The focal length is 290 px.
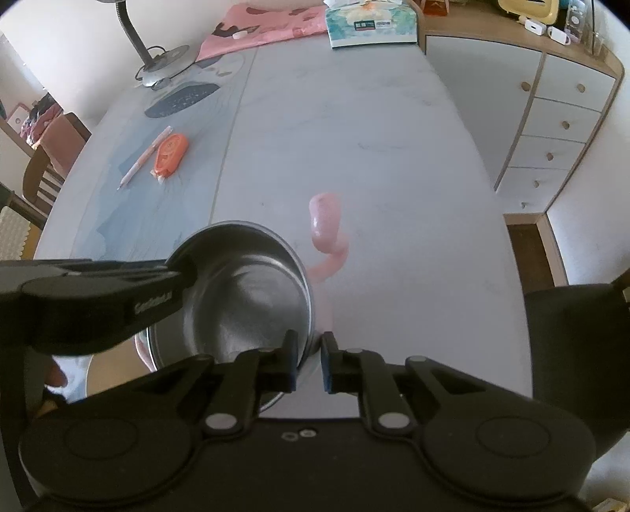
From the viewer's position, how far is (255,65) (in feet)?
1.490

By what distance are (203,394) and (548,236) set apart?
50.64 inches

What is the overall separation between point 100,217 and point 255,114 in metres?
0.295

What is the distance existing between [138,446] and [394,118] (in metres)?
0.383

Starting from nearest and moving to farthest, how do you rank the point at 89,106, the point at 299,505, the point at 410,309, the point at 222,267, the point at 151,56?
the point at 299,505, the point at 222,267, the point at 410,309, the point at 151,56, the point at 89,106

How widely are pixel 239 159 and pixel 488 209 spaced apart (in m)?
0.295

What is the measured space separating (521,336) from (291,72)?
0.495 metres

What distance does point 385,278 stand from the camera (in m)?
0.247

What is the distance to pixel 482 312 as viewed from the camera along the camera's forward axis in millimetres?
215

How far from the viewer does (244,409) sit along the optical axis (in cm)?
6.1

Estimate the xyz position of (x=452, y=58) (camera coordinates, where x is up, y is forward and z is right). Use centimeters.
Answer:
(41.6, 41.7, 28.2)

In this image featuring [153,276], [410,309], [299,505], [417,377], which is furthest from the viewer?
[410,309]

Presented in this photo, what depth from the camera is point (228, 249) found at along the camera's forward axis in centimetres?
17.8

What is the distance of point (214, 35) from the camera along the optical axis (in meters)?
0.544

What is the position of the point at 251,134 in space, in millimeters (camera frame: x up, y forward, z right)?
(183, 363, -79)

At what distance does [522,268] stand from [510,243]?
3.142 ft

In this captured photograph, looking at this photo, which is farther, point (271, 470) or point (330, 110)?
point (330, 110)

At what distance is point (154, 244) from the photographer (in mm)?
323

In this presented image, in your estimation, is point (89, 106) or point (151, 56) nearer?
point (151, 56)

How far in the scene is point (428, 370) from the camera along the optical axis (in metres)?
0.079

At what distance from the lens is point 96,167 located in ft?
1.492

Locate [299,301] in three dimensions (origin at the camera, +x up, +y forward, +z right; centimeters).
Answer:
(-1.9, 17.0, -0.6)

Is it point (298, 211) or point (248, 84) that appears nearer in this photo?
point (298, 211)
